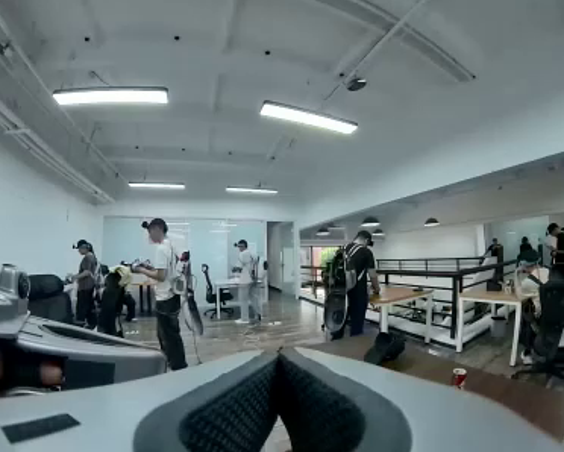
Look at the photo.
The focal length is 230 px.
Question: Which of these two is further from the camera: point column 434, row 348, point column 147, row 217?
(A) point column 434, row 348 (B) point column 147, row 217
Answer: (B)

Question: What is the distance between the camera and point column 382, row 32?
(A) 6 feet (B) 4 feet
Answer: (A)

Question: How far off is point column 354, row 264 from whoever took this picture?
(A) 5 feet (B) 8 feet
Answer: (B)

Question: depth from camera for point column 376, row 114
(A) 6 feet (B) 11 feet (C) 3 feet (D) 1 foot
Answer: (B)

Question: What's the 3D distance point column 354, row 264 to point column 114, row 197?
(A) 18 feet (B) 9 feet (C) 37 feet (D) 4 feet
Answer: (A)

